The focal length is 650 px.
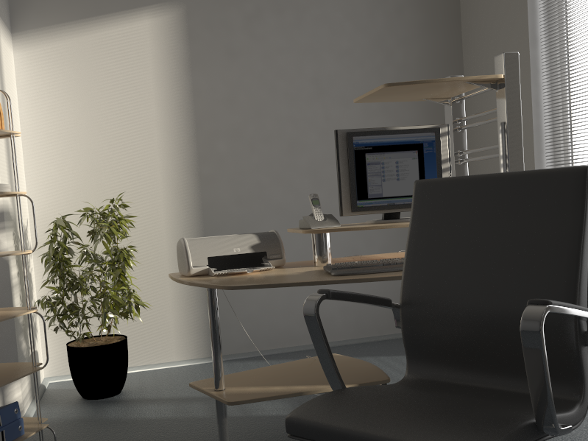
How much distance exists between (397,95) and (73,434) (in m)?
2.16

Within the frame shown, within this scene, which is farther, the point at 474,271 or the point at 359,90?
the point at 359,90

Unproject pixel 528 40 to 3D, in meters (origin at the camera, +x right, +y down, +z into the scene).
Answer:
(1.41, -1.08, 3.95)

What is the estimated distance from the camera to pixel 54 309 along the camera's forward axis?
350 centimetres

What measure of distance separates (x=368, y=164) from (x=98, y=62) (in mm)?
2128

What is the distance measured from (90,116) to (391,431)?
3358 mm

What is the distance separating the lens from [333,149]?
4.49 m

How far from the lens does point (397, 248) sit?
4.61m

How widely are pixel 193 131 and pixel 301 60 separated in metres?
0.87

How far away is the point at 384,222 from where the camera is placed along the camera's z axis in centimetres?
285

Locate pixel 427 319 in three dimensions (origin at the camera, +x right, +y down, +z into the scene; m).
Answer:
(0.36, 0.26, 1.74)

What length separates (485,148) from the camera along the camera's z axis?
2.94 metres

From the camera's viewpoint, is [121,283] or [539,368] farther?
[121,283]

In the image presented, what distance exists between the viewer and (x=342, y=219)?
4.51 m

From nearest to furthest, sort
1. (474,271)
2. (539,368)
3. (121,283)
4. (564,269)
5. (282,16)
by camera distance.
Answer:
(539,368) < (564,269) < (474,271) < (121,283) < (282,16)

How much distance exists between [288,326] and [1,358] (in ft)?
6.17

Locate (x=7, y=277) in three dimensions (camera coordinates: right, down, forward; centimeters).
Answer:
(-142, 28, 324)

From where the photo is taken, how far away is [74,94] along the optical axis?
4087mm

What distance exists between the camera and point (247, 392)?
8.28 ft

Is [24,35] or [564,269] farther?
[24,35]

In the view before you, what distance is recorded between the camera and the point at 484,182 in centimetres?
173

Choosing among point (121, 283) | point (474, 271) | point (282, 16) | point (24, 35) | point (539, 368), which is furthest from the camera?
point (282, 16)

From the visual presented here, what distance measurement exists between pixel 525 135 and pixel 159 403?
2.69m
